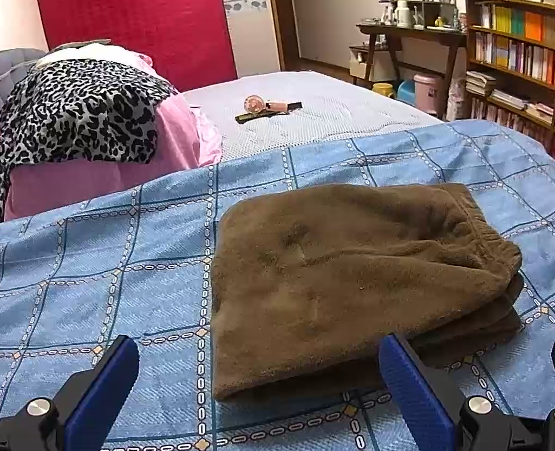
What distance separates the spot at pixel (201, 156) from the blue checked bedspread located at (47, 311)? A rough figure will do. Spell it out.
eighty-nine centimetres

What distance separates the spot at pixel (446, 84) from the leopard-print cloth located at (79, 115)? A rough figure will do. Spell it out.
two hundred forty-six centimetres

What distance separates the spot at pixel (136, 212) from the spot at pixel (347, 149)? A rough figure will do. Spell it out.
thirty-nine centimetres

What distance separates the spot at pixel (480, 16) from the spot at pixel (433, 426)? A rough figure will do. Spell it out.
two hundred seventy centimetres

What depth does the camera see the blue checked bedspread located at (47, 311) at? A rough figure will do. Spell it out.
thirty-seven centimetres

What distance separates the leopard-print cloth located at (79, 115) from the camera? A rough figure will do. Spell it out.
seventy-eight centimetres

